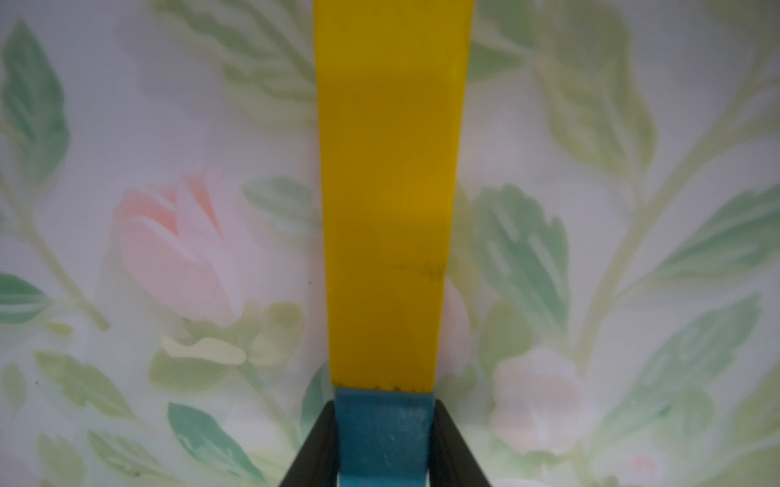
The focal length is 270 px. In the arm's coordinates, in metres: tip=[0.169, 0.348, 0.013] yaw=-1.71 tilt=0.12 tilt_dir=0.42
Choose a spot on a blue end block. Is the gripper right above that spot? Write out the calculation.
Blue end block: at (382, 426)
Where the gripper would land: (386, 404)
Gap right in the image ≈ 0.000 m
Gap up in the image ≈ 0.008 m (measured parallel to the ground, though from here the point appears below the landing spot)
Image right, in the arm's axes = (cos(yaw), sin(yaw)) = (cos(-1.71), sin(-1.71)) = (-0.139, -0.990)
Image up, in the arm's axes = (-sin(yaw), cos(yaw)) = (0.990, -0.139)
Move = gap right × image right + gap up × image up = 0.000 × (-0.139, -0.990) + 0.008 × (0.990, -0.139) = (0.008, -0.001) m
Goal = tip + move = (0.169, 0.348) + (0.008, -0.001) = (0.177, 0.347) m
Distance to move = √(0.008² + (-0.001)²) = 0.008 m
Lined up (within 0.02 m)? 0.008 < 0.02, so yes
